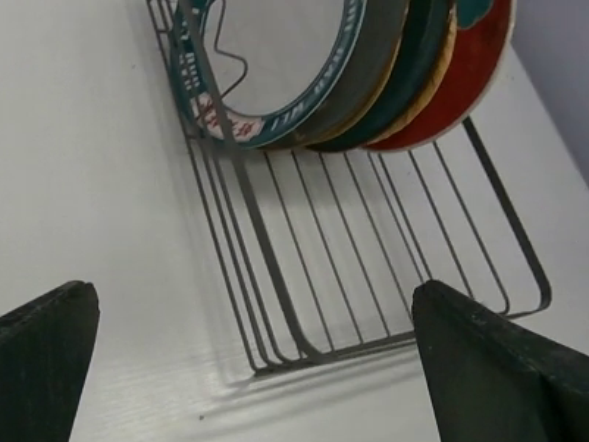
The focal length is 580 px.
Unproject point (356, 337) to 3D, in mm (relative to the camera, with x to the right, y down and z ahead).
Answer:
(51, 96, 475)

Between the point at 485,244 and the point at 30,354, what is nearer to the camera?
the point at 30,354

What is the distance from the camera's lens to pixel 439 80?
45.5 centimetres

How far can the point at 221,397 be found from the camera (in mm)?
394

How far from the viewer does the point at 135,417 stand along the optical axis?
0.358 metres

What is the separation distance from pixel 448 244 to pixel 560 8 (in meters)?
0.537

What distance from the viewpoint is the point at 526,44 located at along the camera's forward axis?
3.112 feet

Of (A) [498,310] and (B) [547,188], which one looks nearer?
(A) [498,310]

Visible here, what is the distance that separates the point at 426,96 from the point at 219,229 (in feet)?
0.633

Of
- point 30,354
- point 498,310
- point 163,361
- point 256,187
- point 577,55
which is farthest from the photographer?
point 577,55

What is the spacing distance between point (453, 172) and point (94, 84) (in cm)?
39.7

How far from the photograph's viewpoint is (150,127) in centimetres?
46.3

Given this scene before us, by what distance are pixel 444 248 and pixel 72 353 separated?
1.630 feet

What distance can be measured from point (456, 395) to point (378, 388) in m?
0.365

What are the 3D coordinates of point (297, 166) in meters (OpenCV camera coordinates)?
(0.002, -0.050, 0.529)

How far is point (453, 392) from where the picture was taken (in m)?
0.120

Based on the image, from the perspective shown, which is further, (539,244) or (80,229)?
(539,244)

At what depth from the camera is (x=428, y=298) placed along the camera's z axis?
140mm

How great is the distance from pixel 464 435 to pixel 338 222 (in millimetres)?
412

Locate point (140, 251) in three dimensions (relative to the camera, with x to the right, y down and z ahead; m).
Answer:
(-0.111, 0.022, 0.410)

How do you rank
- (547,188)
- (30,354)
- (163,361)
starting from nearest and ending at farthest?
(30,354)
(163,361)
(547,188)

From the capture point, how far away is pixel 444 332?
127mm

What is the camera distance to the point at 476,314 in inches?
4.49
